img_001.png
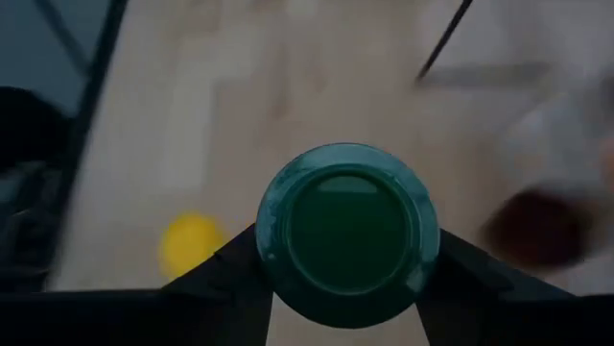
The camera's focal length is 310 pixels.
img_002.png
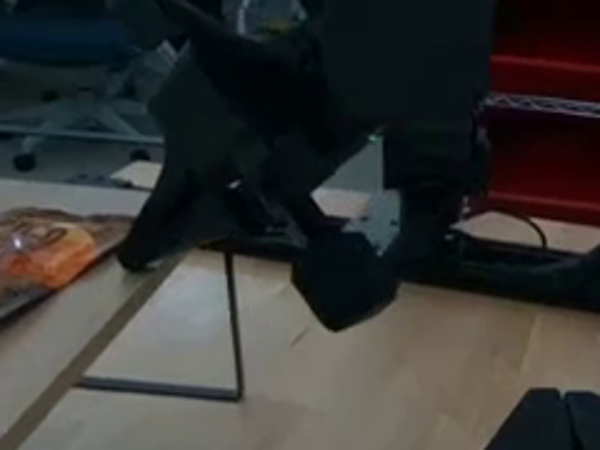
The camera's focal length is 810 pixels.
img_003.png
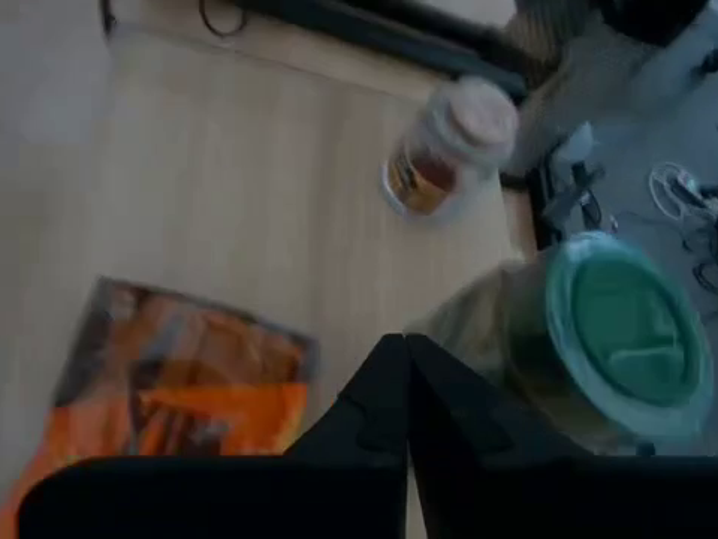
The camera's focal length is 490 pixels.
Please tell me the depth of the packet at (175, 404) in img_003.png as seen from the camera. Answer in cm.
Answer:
Depth: 15.0 centimeters.
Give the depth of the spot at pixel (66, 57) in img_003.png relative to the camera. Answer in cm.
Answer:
I'd say 36.7 centimeters.
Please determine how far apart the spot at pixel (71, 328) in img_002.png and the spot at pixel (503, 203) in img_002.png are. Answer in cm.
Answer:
~152.7 centimeters
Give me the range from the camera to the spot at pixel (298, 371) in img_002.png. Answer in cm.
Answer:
Approximately 61.6 centimeters.
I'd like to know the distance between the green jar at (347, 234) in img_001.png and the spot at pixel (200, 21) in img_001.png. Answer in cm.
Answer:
They're about 41.6 centimeters apart.
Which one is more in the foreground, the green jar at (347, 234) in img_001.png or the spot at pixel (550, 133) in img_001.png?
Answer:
The green jar at (347, 234) in img_001.png, I think.
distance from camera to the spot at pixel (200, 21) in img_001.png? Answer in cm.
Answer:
39.8 centimeters from the camera.
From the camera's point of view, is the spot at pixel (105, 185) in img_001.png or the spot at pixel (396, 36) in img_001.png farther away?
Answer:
I think the spot at pixel (396, 36) in img_001.png.
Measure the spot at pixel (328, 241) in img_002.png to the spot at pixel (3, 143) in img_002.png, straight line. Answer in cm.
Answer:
They're about 329.2 centimeters apart.
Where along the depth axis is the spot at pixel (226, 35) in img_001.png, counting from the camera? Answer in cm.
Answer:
Roughly 39.1 centimeters.
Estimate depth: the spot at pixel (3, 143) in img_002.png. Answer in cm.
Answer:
Approximately 346.6 centimeters.
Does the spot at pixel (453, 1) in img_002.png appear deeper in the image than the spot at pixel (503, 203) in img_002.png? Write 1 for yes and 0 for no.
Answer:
0
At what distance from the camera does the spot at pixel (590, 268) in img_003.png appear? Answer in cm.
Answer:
Around 12.7 centimeters.
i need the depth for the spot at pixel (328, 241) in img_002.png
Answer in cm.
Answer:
Depth: 38.1 centimeters.
